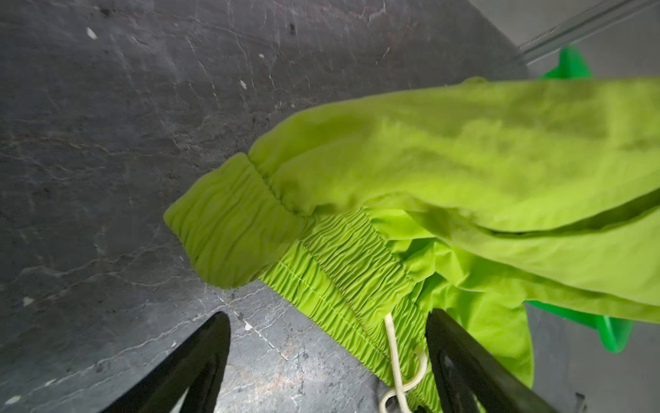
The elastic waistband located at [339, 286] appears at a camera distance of 162 millimetres.
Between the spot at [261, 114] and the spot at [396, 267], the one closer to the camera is the spot at [261, 114].
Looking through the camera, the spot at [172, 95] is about 130 millimetres away.
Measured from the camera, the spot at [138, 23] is 125 millimetres away.
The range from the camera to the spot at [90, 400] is 101 millimetres.
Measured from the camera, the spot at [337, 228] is 161 millimetres away.
